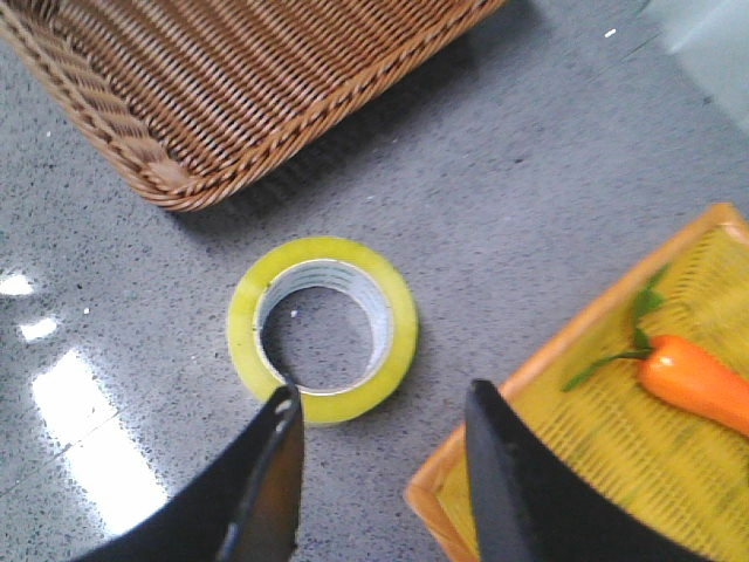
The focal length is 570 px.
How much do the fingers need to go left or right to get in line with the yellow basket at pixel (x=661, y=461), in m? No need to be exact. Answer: right by 0.19
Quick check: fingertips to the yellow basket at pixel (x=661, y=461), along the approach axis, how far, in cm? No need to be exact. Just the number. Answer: 21
